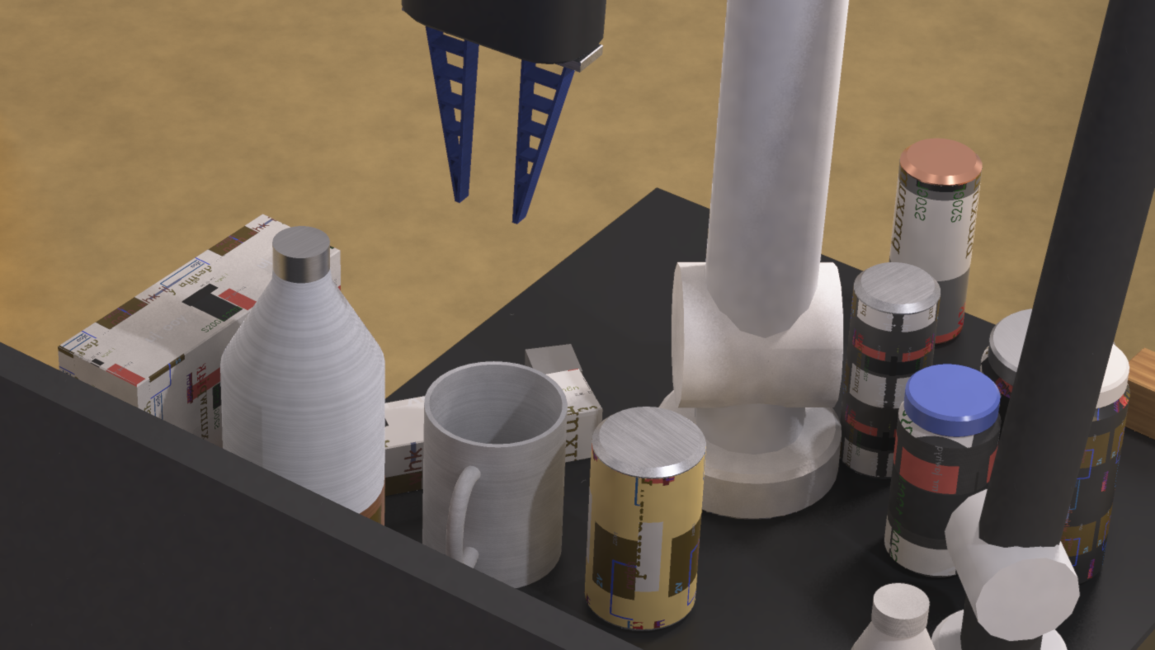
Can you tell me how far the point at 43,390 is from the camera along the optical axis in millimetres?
1619

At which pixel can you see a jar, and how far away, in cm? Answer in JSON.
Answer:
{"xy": [939, 461], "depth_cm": 203.8}

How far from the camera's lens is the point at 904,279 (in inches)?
83.32

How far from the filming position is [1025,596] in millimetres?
1929

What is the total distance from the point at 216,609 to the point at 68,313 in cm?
174.8

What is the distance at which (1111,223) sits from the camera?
1801 mm

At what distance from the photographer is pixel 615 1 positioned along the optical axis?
3849 mm

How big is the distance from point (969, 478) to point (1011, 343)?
0.395ft

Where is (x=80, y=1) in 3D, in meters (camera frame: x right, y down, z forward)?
(-0.546, -0.356, 3.808)

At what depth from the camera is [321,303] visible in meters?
1.817

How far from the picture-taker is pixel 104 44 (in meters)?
3.736

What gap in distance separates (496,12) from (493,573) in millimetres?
505

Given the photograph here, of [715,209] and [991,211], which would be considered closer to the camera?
[715,209]

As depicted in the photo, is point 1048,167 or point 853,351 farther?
point 1048,167

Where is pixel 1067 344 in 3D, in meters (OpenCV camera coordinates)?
(0.261, 0.010, 1.846)

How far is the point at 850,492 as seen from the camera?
216.0 centimetres

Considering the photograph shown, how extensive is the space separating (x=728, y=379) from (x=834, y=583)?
0.139m

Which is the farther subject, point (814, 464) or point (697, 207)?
point (697, 207)
